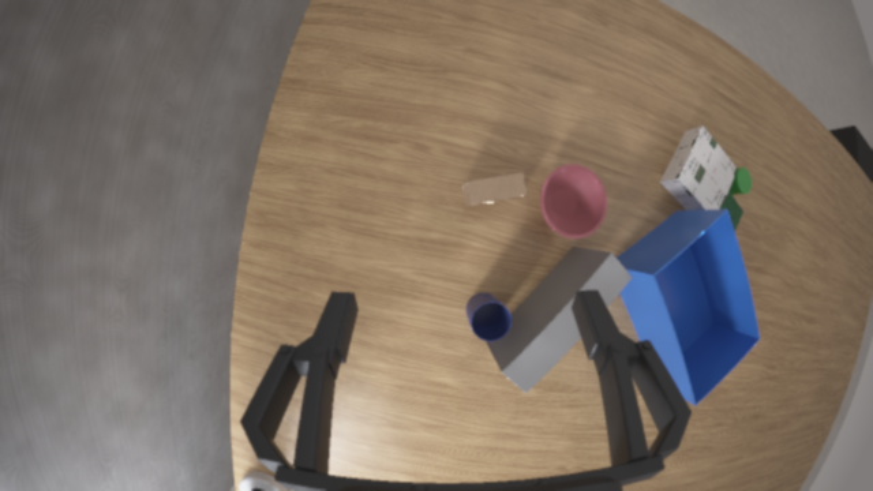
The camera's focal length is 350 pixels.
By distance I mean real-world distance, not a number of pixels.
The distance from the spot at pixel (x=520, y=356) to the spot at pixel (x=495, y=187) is 18 cm.
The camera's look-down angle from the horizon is 86°.
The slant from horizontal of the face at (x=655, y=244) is 90°.
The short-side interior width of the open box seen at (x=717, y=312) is 14 cm.
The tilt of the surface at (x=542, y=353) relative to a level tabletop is 0°.
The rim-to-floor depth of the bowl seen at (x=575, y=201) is 4 cm.
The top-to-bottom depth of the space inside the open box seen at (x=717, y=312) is 11 cm.
